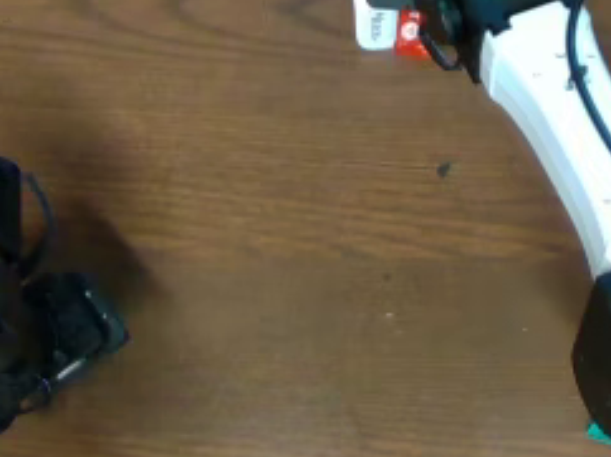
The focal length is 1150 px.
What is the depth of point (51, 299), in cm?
78.8
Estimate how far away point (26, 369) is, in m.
0.74
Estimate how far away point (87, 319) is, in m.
0.78
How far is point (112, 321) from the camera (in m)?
0.80
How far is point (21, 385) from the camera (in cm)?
76.8
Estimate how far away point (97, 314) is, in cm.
80.5
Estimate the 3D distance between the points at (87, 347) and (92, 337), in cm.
0.8
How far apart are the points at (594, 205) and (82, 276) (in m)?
0.37
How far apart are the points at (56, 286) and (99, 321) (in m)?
0.04
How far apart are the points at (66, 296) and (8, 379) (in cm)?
7.4
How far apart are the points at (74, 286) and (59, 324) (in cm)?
4.2
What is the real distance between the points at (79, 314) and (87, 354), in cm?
2.8
